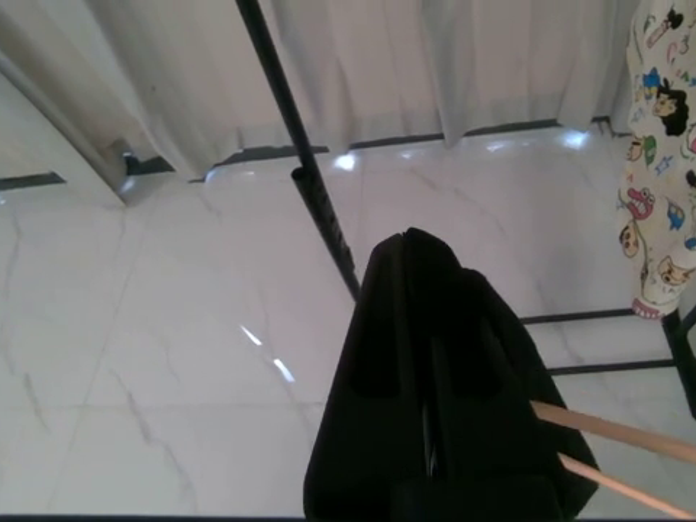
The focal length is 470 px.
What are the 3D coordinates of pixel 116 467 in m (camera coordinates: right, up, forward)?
(-0.618, -0.556, 1.274)

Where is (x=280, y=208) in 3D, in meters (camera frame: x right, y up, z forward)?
(-0.228, 0.181, 1.634)

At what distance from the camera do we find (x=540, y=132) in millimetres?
1553

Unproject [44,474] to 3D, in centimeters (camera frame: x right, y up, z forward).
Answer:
(-83.4, -59.0, 131.0)

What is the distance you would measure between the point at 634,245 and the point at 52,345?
1647 mm

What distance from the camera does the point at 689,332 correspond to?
3.652ft

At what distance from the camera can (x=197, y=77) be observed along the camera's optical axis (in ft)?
4.974

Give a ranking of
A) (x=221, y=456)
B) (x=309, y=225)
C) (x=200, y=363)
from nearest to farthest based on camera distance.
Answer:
(x=221, y=456) < (x=200, y=363) < (x=309, y=225)

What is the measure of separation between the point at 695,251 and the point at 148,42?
57.27 inches

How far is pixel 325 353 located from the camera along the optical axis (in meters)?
1.316

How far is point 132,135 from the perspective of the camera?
1.721m

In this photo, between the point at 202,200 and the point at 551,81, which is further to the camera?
the point at 202,200

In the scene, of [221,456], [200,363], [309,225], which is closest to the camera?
[221,456]

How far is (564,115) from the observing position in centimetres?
148.9

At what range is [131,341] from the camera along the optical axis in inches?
58.25

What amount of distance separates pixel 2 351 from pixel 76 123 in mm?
794

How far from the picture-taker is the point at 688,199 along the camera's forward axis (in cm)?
51.2

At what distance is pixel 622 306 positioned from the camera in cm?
118.4

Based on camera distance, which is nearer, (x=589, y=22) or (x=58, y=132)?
(x=589, y=22)

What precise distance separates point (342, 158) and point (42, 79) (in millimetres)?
973

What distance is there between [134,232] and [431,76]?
1160mm

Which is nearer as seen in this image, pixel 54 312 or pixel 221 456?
pixel 221 456

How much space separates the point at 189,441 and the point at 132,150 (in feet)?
3.674
